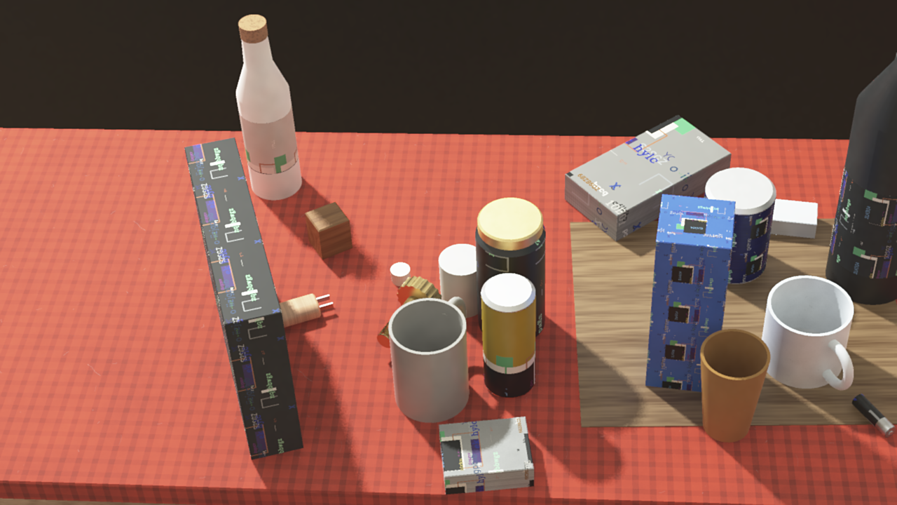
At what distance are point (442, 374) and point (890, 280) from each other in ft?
1.621

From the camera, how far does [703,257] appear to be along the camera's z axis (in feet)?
4.718

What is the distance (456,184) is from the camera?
1.815 meters

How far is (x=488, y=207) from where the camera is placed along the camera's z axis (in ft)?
5.100

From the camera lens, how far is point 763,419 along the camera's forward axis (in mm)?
1538

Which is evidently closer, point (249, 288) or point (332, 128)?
point (249, 288)

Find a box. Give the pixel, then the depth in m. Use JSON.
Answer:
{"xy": [687, 287], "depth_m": 1.468}

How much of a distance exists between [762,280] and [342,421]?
1.598ft

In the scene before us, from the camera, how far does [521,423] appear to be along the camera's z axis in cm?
151.1

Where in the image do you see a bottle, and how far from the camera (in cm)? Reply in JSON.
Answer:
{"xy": [266, 116], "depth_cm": 172.3}

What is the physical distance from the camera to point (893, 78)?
1.480 meters

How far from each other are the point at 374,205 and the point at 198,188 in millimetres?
310

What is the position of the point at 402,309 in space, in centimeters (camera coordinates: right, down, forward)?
(-4.6, 5.7, 153.0)

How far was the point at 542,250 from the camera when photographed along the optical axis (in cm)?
155.1

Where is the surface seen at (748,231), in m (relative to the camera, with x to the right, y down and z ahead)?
(0.316, -0.022, 1.618)

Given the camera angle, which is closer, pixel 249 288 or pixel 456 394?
pixel 249 288

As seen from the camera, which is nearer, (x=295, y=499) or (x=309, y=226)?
(x=295, y=499)

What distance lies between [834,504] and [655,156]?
48.7 cm

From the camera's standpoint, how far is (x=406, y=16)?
2108 millimetres
